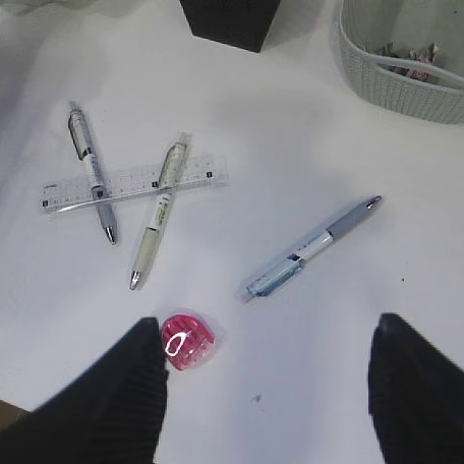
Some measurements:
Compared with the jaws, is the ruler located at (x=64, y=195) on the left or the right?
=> Confirmed: left.
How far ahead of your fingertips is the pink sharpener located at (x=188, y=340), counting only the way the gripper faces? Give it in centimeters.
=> Around 22.8 centimeters to go.
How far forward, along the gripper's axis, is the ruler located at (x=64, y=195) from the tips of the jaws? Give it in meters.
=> That'd be 0.330 meters.
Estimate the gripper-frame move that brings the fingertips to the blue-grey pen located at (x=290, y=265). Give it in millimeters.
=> The fingertips will meet the blue-grey pen located at (x=290, y=265) after a gripper-frame move of 27 millimeters to the right, 129 millimeters down and 263 millimeters forward.
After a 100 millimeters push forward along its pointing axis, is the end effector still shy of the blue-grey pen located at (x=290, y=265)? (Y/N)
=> Y
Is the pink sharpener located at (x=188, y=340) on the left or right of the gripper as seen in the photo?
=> Left, no doubt.
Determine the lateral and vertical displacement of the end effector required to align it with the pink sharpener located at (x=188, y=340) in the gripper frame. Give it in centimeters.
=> The alignment correction needed for the pink sharpener located at (x=188, y=340) in gripper coordinates is 5.6 centimeters to the left and 17.7 centimeters down.
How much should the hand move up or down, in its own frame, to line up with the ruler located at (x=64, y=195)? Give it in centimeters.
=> The gripper's vertical error to the ruler located at (x=64, y=195), expressed in its own frame, is 9.1 centimeters down.
